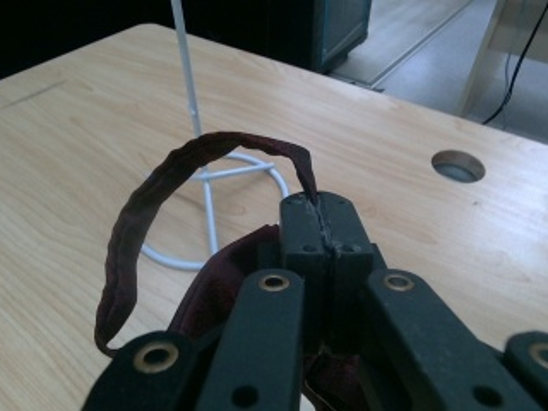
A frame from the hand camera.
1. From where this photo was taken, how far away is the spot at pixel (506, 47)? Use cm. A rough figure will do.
Its depth is about 124 cm.
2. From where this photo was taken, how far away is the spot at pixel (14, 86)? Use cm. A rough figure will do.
Its depth is about 49 cm.
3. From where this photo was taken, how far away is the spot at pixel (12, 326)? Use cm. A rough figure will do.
Its depth is about 25 cm.
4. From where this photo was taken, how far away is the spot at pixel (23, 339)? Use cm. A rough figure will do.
Its depth is about 25 cm.
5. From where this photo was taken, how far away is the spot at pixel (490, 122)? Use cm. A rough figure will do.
Its depth is about 155 cm.
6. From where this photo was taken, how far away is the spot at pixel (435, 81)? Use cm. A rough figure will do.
Its depth is about 183 cm.
